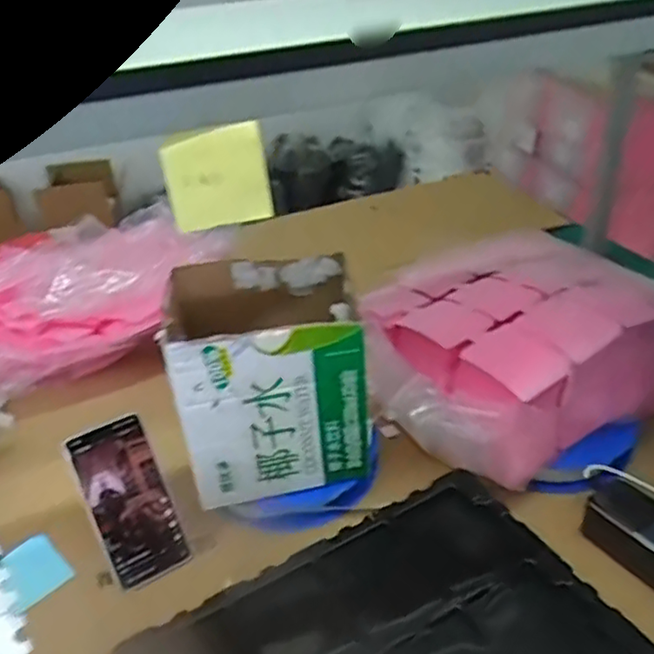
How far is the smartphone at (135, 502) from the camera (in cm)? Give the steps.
Opposite edges: (97, 426), (159, 577)
True span across the line of sight ≈ 16.3 cm
Apparent span = sqrt((159 - 97)^2 + (577 - 426)^2) = 163 px
Focal length ≈ 640 px
Depth = focal length * true span / apparent span = 640 * 16.3 / 163 = 64.0 cm
